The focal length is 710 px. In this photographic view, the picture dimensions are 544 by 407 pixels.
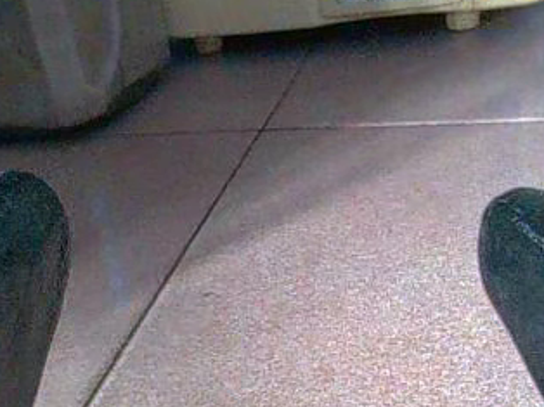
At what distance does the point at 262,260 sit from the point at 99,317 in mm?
56

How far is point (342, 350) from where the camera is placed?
19.1cm

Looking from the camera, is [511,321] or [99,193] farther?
[99,193]

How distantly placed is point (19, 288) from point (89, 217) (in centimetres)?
20.5

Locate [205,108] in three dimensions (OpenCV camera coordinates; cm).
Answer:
(-3.5, -5.0, 36.9)

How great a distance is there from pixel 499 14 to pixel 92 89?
255 mm

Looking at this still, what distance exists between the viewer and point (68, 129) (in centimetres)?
35.5

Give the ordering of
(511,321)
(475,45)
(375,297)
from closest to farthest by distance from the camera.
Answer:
(511,321)
(375,297)
(475,45)

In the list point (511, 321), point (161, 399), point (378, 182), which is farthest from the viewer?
point (378, 182)

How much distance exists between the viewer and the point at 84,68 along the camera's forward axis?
339 mm

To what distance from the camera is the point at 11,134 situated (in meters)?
0.363

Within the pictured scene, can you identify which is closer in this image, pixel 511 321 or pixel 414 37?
pixel 511 321

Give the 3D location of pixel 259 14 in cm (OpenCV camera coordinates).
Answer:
(-0.7, -10.9, 40.3)

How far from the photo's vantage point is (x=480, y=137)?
29.4 centimetres

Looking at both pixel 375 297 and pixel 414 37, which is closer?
pixel 375 297

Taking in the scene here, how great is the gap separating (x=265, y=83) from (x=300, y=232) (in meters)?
0.160

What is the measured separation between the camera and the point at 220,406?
179 millimetres

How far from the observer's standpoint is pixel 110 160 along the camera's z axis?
0.329 meters

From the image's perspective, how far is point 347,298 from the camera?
211 millimetres

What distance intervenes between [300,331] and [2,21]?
0.219 meters

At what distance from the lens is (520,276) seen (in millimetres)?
91

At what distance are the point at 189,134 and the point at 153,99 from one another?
0.200ft

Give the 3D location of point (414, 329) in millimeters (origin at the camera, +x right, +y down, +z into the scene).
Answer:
(39, 35, 195)
